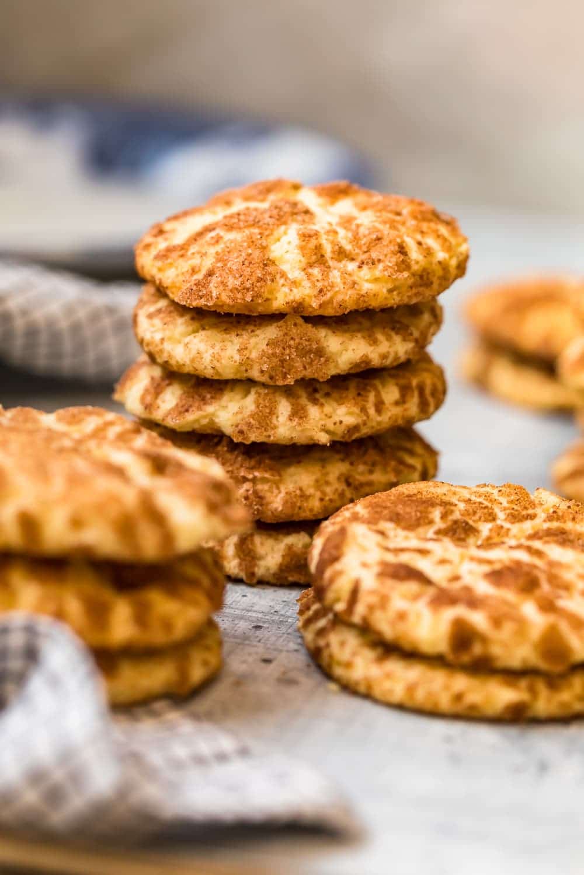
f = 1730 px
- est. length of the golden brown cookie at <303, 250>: 8 cm
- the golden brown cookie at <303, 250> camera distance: 39 cm
